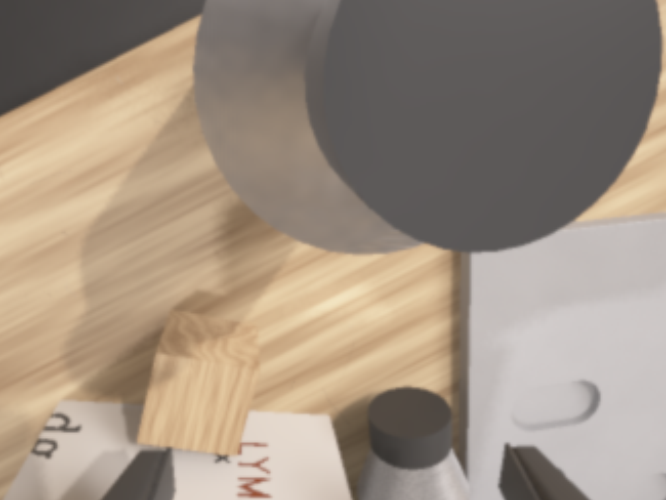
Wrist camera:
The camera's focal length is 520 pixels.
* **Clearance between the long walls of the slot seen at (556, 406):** 21 mm
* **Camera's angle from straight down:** 20 deg
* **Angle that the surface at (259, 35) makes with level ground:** 60 deg
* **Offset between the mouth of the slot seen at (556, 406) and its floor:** 4 mm
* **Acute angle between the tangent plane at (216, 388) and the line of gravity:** 90 deg
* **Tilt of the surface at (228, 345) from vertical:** 0 deg
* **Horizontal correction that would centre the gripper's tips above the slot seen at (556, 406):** 108 mm
